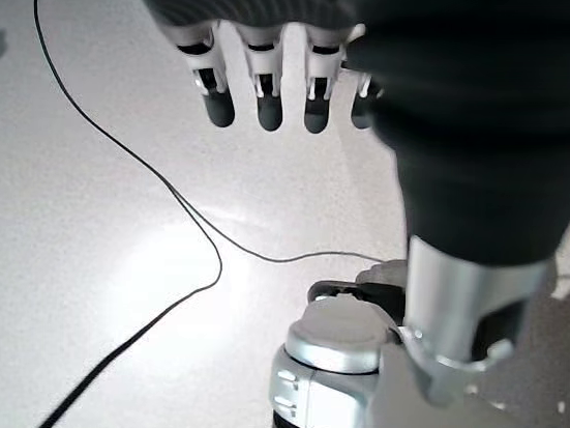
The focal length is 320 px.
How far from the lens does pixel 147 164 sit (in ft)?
2.25

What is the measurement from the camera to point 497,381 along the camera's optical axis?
49.8 cm

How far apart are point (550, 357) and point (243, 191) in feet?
1.96

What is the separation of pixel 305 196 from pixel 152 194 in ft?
1.02

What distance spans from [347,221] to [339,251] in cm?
5.8

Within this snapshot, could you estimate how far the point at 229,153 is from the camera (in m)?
0.66

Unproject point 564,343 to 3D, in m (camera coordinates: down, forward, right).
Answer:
(0.211, 0.503, 0.455)

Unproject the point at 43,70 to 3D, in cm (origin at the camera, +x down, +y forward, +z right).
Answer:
(-32.3, 77.9, -55.0)

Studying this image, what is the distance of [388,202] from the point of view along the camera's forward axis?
1.939 feet

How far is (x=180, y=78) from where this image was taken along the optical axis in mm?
725

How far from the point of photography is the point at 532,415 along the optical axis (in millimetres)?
480

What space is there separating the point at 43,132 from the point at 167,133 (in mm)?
284

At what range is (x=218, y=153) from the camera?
2.177 feet

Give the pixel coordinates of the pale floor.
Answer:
[102,272]

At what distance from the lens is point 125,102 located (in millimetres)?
730

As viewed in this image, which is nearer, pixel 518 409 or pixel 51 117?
pixel 518 409
